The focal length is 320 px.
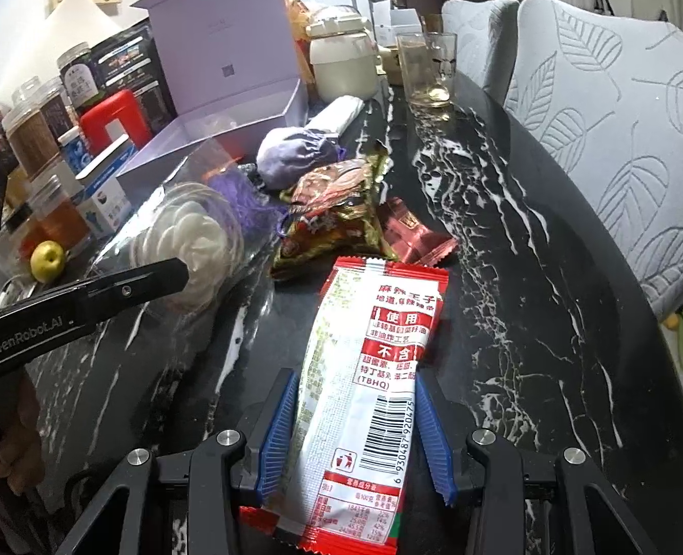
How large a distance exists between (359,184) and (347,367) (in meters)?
0.11

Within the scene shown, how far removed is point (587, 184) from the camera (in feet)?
0.85

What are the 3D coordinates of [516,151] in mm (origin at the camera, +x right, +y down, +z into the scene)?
(181, -135, 276)

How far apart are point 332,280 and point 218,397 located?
3.49 inches

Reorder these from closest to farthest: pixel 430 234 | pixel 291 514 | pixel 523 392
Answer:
pixel 291 514 → pixel 523 392 → pixel 430 234

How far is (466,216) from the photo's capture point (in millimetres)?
215

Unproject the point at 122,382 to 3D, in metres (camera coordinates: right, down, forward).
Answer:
(-0.151, 0.068, 0.169)

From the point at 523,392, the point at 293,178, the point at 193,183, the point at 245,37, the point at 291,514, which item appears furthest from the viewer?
the point at 245,37

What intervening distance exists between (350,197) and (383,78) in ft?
1.69

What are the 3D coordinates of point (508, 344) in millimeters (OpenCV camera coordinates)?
(85, 34, 143)

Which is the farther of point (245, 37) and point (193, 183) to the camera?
point (245, 37)

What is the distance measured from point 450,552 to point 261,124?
0.35 m

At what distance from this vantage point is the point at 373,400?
0.351 feet

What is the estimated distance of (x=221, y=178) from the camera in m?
0.18

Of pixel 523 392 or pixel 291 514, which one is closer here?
pixel 291 514

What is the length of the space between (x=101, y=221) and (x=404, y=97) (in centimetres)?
46.5

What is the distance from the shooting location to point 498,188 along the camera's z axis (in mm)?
233

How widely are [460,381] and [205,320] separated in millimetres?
157

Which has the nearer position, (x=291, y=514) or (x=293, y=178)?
(x=291, y=514)

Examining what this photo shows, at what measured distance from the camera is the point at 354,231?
0.570ft

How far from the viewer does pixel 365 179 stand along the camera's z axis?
0.19m

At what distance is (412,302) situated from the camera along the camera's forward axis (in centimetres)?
13.7

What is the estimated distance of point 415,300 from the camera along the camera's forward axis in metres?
0.14
